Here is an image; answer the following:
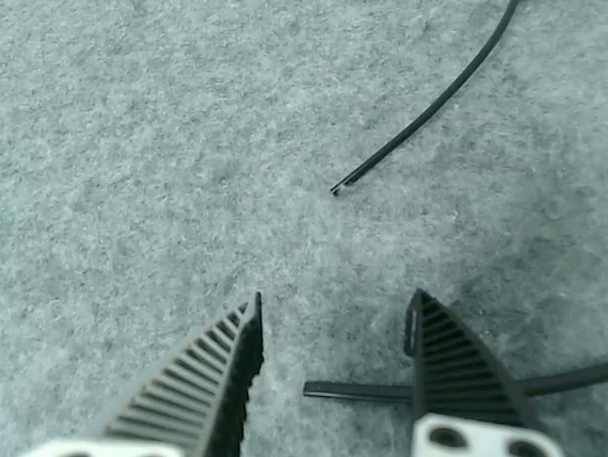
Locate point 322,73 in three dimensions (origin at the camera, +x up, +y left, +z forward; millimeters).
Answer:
(75, -9, 220)

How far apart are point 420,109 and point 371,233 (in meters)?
0.062

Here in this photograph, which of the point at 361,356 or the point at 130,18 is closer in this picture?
the point at 361,356

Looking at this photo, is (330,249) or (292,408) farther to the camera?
(330,249)

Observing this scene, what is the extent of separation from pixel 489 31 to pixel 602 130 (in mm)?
69

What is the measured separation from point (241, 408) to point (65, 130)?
0.207 metres

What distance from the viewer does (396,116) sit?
0.658 ft

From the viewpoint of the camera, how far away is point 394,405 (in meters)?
0.154

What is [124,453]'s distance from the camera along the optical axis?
2.79 inches

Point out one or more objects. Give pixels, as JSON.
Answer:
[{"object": "black cord", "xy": [356, 391]}]

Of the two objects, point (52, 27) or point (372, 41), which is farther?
point (52, 27)

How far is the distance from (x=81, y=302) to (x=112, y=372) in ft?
0.121

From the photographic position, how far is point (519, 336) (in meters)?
0.154

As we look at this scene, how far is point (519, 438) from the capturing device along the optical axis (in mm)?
70

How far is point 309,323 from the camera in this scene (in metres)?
0.172

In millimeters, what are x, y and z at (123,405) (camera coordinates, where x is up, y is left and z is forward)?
(-33, 34, 86)

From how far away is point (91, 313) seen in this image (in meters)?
0.197

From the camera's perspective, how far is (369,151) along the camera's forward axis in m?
0.196
